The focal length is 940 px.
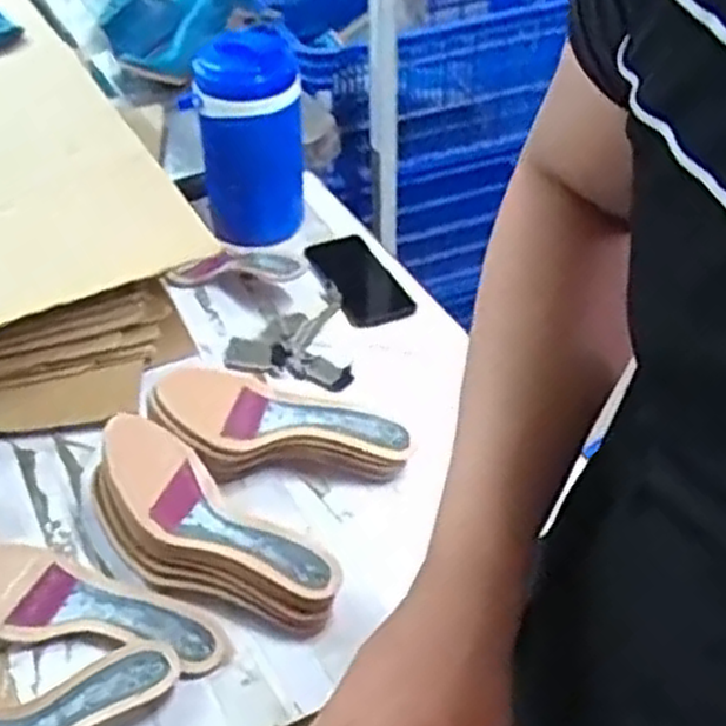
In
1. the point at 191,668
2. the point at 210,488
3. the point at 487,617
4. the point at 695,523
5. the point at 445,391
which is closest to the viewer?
the point at 695,523

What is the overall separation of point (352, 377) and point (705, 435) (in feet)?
2.353

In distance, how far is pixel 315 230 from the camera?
48.26 inches

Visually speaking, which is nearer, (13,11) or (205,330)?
(205,330)

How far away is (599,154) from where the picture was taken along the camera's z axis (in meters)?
0.473

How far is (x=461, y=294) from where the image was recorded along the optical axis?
183.8 centimetres

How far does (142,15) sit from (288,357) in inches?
31.87

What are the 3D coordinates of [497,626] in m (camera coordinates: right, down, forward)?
(0.056, 0.110, 0.393)

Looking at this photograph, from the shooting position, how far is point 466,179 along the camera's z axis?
1732mm

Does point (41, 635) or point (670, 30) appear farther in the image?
point (41, 635)

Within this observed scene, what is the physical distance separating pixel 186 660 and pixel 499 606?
0.439m

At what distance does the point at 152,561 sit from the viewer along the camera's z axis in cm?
78.9

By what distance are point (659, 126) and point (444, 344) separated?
0.774 metres

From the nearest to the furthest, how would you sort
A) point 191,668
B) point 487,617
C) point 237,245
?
point 487,617
point 191,668
point 237,245

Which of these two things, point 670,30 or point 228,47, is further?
point 228,47

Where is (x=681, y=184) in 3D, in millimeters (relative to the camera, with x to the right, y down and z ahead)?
(95, -54, 290)

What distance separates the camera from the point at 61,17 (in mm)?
1889

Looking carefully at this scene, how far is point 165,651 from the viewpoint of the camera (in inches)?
29.57

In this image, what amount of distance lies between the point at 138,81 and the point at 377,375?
754mm

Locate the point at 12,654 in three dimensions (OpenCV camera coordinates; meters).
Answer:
(-0.296, 0.246, 0.773)

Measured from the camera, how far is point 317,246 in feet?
3.856

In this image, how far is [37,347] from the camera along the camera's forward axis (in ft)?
3.156

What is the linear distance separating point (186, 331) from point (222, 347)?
0.049 m
